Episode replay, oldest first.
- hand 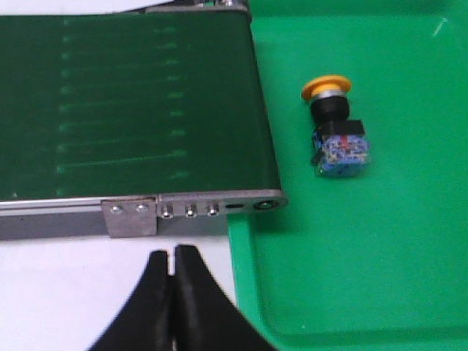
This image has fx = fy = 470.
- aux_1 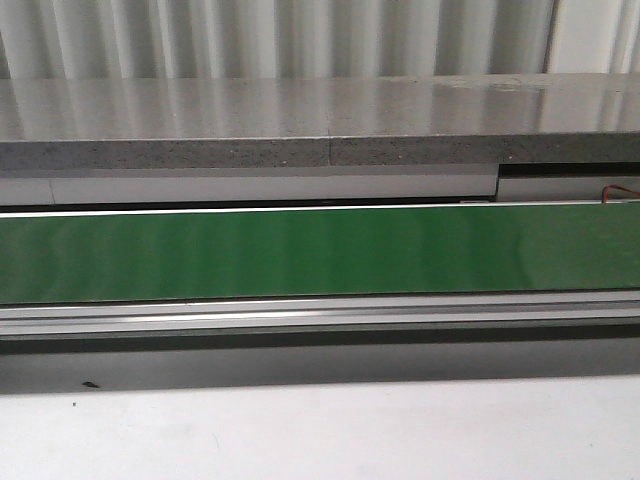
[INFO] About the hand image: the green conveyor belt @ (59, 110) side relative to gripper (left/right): left
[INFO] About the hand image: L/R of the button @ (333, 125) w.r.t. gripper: right
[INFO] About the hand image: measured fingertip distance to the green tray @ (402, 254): 10.9 in
